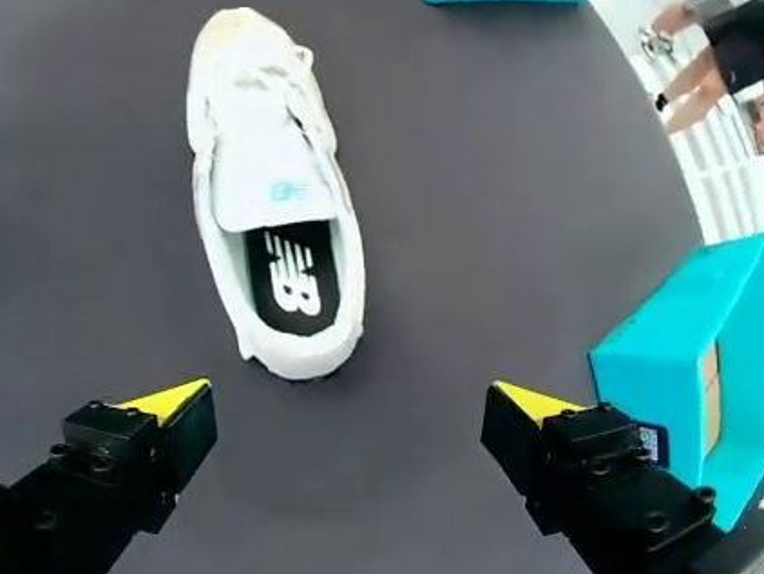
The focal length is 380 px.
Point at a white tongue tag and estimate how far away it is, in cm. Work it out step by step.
Location: (267, 180)
Endpoints: (212, 185), (318, 170)
Apparent span = sqrt((318 - 212)^2 + (185 - 170)^2) = 107 px
Physical span ≈ 6.0 cm
Distance = focal length * physical span / apparent span = 380 * 6.0 / 107 = 21.3 cm
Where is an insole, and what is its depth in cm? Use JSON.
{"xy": [292, 258], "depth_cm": 25.5}
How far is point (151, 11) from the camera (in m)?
0.299
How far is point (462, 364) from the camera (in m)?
0.306
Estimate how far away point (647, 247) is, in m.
0.370
